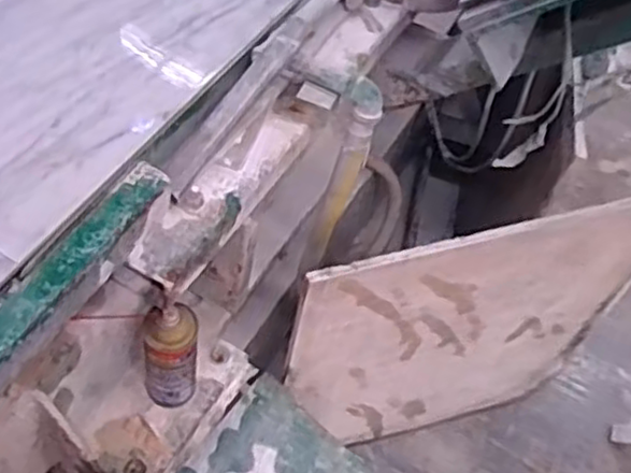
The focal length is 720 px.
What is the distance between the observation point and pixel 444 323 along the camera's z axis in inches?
41.56

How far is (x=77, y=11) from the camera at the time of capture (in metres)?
0.787

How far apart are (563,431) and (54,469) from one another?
96.1 centimetres

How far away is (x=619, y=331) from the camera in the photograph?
159.4 centimetres

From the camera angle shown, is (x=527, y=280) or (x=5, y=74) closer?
(x=5, y=74)

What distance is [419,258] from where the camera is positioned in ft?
2.927

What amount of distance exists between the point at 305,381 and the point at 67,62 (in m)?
0.549

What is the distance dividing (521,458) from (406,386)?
323 millimetres

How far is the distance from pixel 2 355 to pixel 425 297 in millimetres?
557

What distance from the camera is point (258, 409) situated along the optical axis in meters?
0.962

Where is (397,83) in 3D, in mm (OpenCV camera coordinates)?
(114, -221, 1053)

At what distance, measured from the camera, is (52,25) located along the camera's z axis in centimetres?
76.5

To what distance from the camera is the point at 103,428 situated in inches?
34.08

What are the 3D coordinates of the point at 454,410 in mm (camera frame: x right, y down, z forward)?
(236, 301, 1357)

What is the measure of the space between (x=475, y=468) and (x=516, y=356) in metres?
0.228

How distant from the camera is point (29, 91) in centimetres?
71.8

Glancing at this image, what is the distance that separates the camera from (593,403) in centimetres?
148.8

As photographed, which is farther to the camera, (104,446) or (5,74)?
(104,446)

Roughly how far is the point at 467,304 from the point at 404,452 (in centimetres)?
40.9

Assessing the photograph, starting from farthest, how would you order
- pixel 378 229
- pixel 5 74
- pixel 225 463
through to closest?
pixel 378 229 > pixel 225 463 > pixel 5 74

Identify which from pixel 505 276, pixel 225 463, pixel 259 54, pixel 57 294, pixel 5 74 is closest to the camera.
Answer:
pixel 57 294

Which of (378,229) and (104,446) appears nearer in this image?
(104,446)

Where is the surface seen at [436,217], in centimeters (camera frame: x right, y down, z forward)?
(24.4, -4.3, 155.1)
